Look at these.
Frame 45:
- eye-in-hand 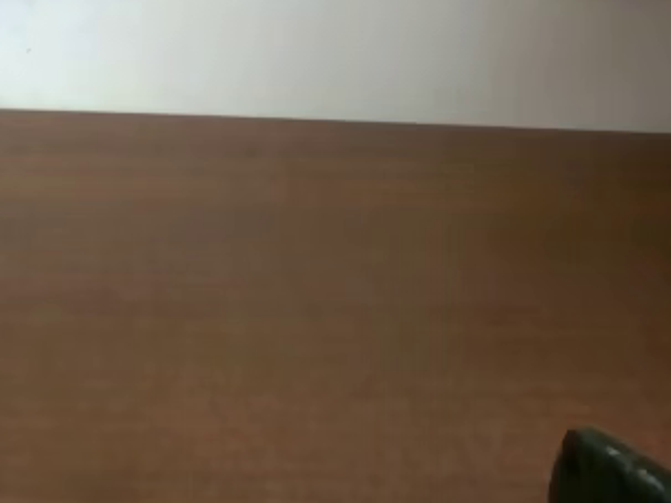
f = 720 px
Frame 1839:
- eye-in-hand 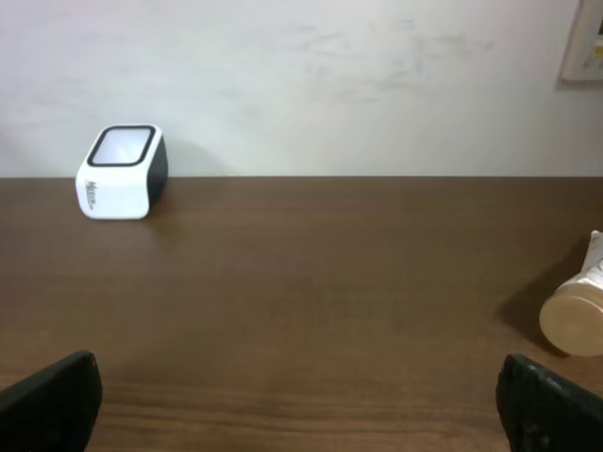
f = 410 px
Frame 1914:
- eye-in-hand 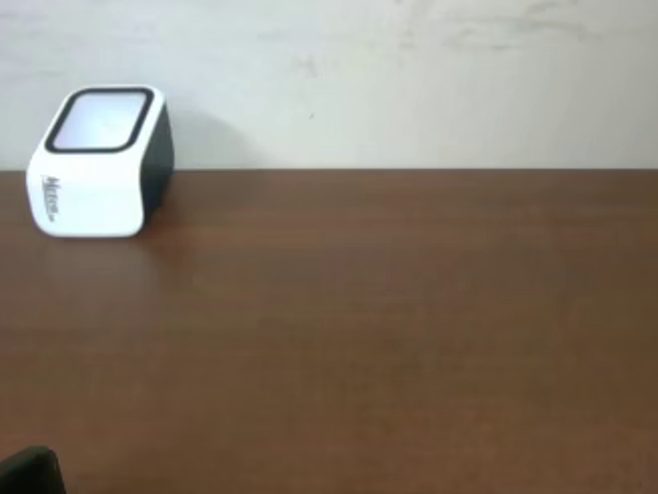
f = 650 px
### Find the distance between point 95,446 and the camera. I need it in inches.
Point 95,446 has a depth from the camera of 13.3 inches.

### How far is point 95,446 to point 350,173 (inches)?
The estimated distance from point 350,173 to point 95,446 is 14.2 inches.

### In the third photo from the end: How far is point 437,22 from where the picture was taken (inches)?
Point 437,22 lies at roughly 24.6 inches from the camera.

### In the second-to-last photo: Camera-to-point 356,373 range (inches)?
Measured from the camera, point 356,373 is 11.9 inches away.

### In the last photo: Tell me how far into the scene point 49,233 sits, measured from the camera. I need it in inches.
Seen from the camera, point 49,233 lies at a depth of 21.4 inches.

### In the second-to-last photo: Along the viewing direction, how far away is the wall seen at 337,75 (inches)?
The wall seen at 337,75 appears at a camera distance of 22.0 inches.

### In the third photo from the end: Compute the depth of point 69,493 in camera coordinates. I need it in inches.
Measured from the camera, point 69,493 is 11.0 inches away.

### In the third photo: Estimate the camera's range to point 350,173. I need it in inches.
From where the picture was taken, point 350,173 is about 24.5 inches away.

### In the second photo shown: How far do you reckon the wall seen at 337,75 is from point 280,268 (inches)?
The real-world distance between the wall seen at 337,75 and point 280,268 is approximately 11.5 inches.

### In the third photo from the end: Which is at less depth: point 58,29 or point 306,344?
Between point 58,29 and point 306,344, the one that comes first in depth is point 306,344.

